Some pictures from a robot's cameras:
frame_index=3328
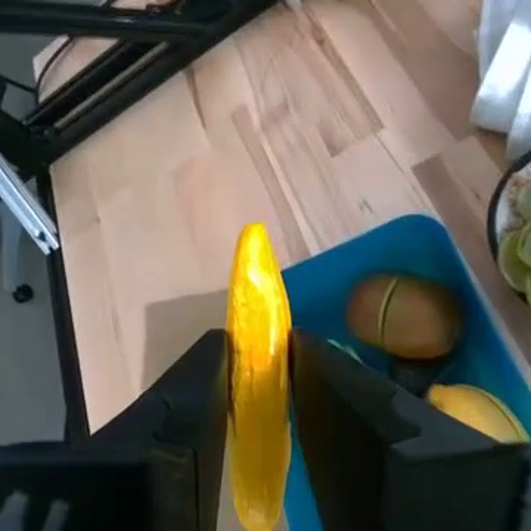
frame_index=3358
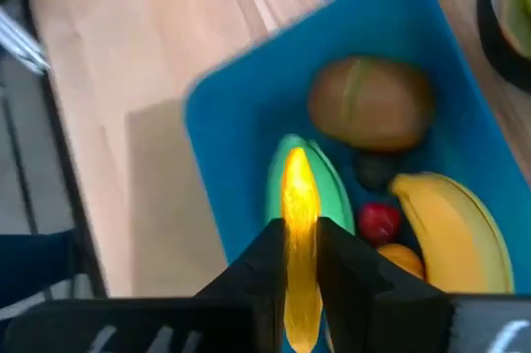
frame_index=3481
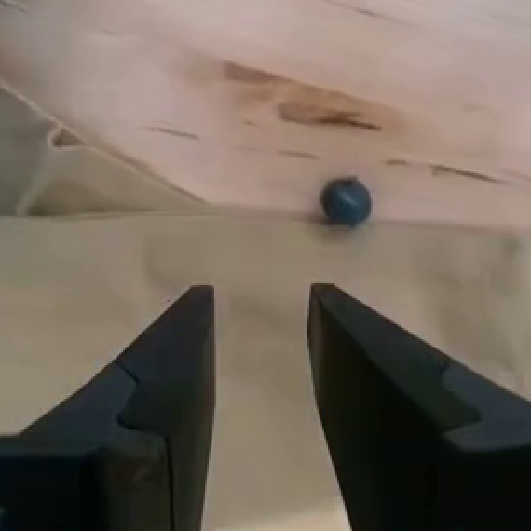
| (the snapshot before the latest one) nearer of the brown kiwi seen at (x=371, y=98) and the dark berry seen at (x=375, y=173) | The brown kiwi. |
